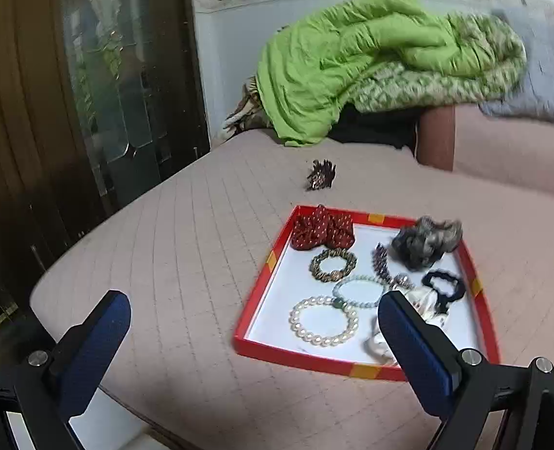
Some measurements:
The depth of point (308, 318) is 30.6 cm.
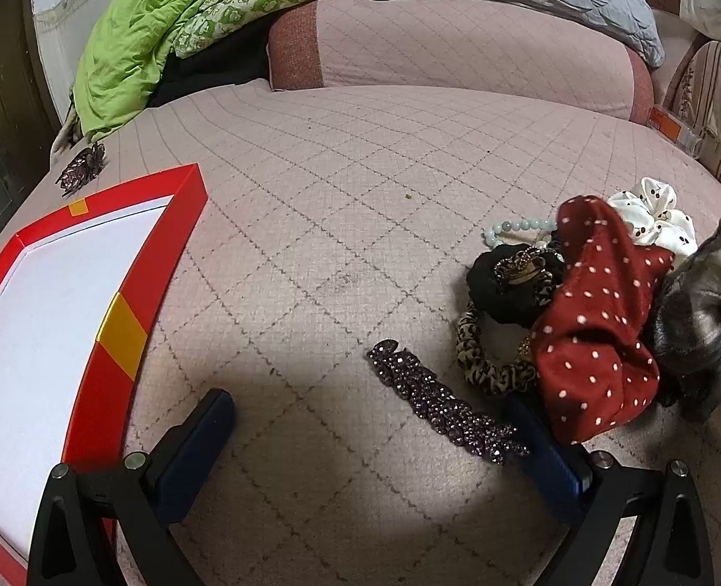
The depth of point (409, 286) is 14.5 cm.
